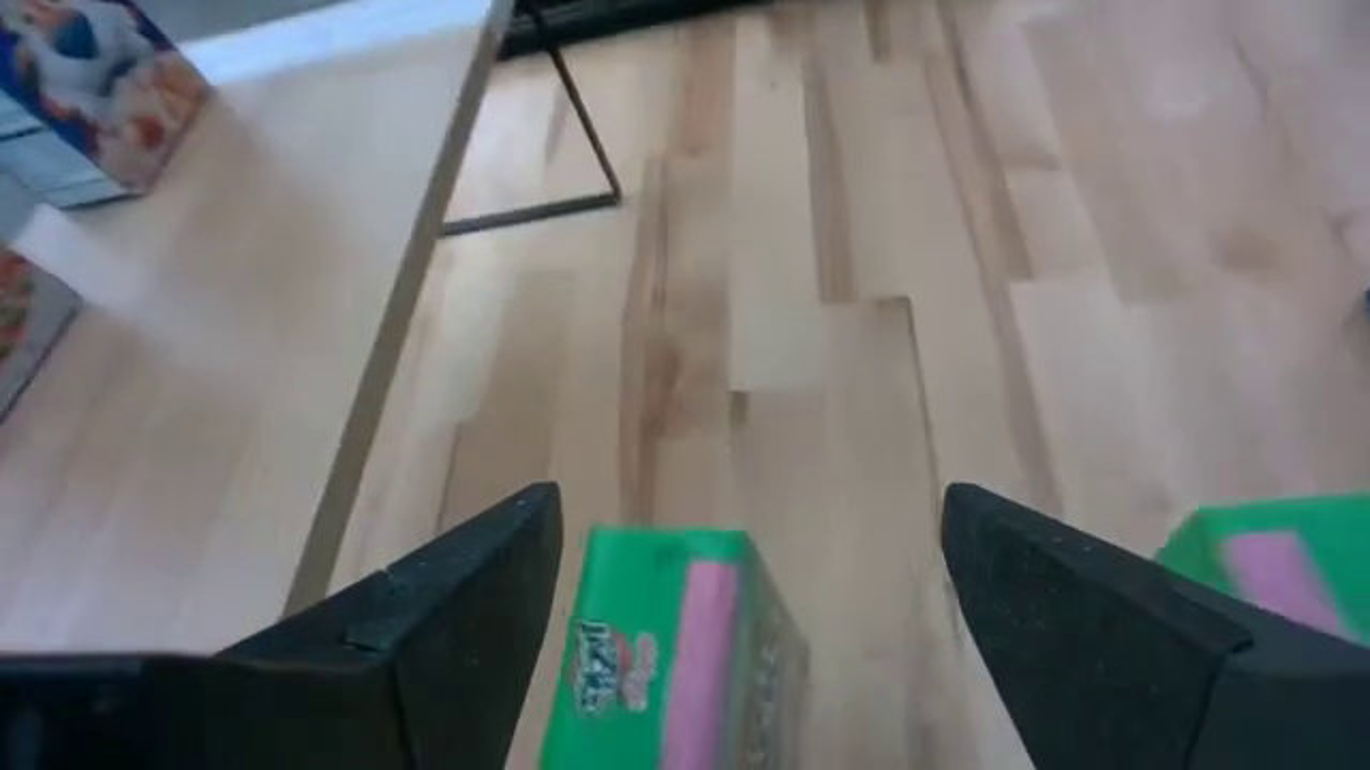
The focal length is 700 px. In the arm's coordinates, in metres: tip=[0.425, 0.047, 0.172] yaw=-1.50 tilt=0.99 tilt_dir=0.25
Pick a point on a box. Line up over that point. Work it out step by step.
Box: pixel (688, 655)
Spot straight below the gripper: (846, 718)
Offset right in the picture ~ -0.025 m
Offset up in the picture ~ -0.008 m (as if seen from straight overhead; perspective puts the point's pixel above the landing spot)
Picture right, in the arm's axes = (cos(yaw), sin(yaw)) = (cos(-1.50), sin(-1.50)) = (0.071, -0.997)
Picture up, in the arm's axes = (-sin(yaw), cos(yaw)) = (0.997, 0.071)
Move = offset right * picture right + offset up * picture up = -0.025 * (0.071, -0.997) + (-0.008) * (0.997, 0.071) = (-0.010, 0.024) m
Goal = tip + move = (0.425, 0.047) + (-0.010, 0.024) = (0.415, 0.071) m
Length of the move = sqrt((-0.010)**2 + 0.024**2) = 0.026 m
Lined up before the move (within 0.02 m)? 0.026 >= 0.02, so no
